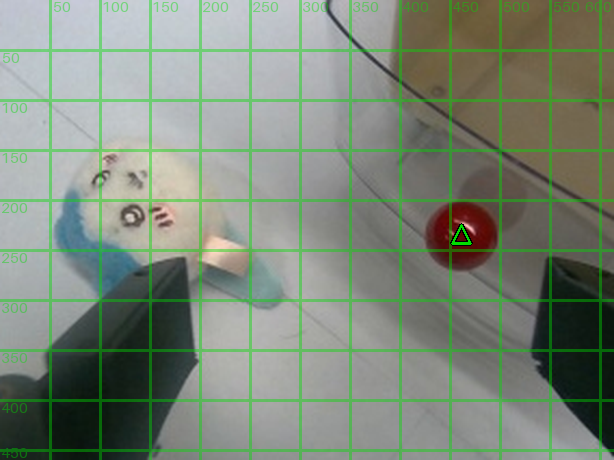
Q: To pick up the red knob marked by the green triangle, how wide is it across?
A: 18 millimetres
